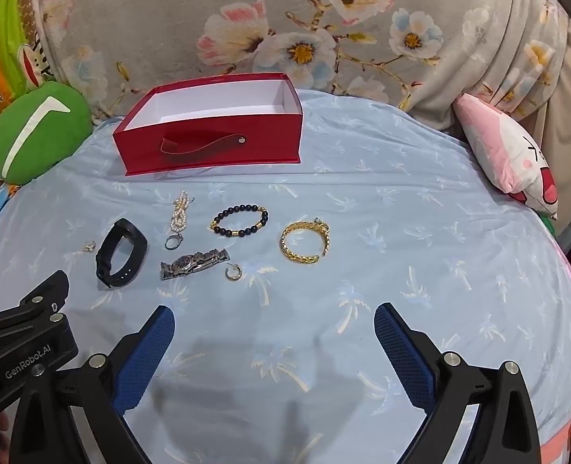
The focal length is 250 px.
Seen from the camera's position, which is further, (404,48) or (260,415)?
(404,48)

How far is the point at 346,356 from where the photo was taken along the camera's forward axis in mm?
202

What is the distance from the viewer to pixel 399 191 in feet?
1.293

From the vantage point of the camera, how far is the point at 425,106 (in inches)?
23.01

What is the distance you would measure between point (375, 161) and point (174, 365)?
473 millimetres

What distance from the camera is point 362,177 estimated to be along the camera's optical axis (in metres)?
0.412

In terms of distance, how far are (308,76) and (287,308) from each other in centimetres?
60.8

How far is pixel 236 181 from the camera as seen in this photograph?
1.235 feet

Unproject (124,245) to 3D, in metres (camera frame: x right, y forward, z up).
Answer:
(-0.209, 0.273, -0.017)

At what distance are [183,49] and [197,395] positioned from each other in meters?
0.695

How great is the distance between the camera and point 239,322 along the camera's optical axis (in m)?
0.221

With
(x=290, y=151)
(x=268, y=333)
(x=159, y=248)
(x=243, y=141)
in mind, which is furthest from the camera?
(x=290, y=151)

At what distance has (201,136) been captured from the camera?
362 mm

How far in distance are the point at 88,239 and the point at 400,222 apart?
459mm

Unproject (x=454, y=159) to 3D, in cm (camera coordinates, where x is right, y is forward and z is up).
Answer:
(44.6, 52.2, 19.4)

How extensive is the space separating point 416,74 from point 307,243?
2.058ft

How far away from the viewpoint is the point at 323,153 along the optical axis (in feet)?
1.510

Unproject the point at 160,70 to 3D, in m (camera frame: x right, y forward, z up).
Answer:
(-0.325, 0.495, 0.435)

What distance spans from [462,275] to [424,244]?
73 mm

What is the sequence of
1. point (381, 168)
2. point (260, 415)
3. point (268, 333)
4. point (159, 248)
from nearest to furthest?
point (260, 415), point (268, 333), point (159, 248), point (381, 168)

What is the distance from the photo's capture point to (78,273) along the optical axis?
0.235m

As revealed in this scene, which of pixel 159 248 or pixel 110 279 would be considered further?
pixel 159 248

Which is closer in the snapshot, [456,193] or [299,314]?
[299,314]
